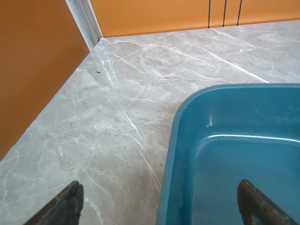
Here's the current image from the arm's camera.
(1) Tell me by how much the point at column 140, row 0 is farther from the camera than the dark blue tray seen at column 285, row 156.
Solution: about 24.7 centimetres
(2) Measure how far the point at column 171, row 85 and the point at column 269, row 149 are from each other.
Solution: about 16.0 centimetres
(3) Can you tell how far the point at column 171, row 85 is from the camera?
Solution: about 27.2 centimetres
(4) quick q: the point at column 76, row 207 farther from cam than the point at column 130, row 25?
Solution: no
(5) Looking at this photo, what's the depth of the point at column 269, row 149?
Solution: about 16.6 centimetres
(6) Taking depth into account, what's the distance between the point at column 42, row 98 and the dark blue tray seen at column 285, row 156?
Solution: about 39.1 centimetres
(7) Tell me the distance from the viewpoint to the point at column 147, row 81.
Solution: about 29.0 centimetres
